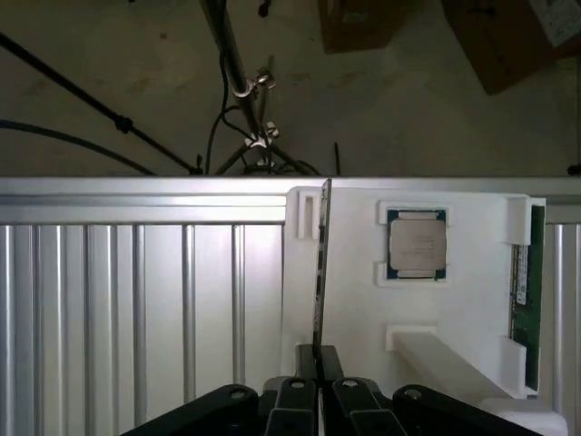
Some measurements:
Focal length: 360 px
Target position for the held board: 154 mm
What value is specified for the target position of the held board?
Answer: 154 mm
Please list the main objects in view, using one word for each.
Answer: Processor, holder, gripper, boxes, cables
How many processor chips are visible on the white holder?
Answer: There is one processor chip on the white holder.
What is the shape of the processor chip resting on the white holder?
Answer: Roughly square
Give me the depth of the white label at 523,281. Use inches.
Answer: 10.4 inches
